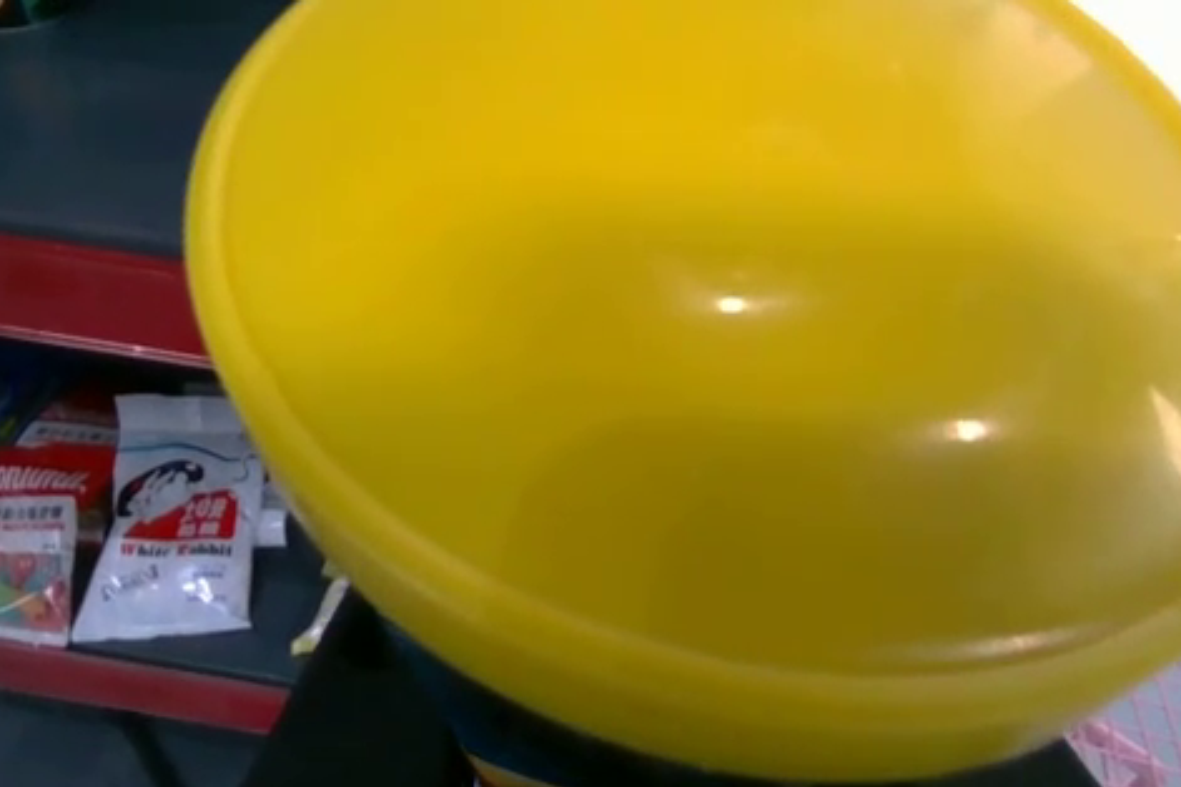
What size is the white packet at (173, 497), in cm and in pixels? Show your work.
Actual size ≈ 20.9 cm
Edges: (160, 635), (183, 396)
Size in the image = √((183 - 160)² + (635 - 396)²) = 240 px
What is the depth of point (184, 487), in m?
0.685
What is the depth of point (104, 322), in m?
0.319
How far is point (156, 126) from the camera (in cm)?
36.9
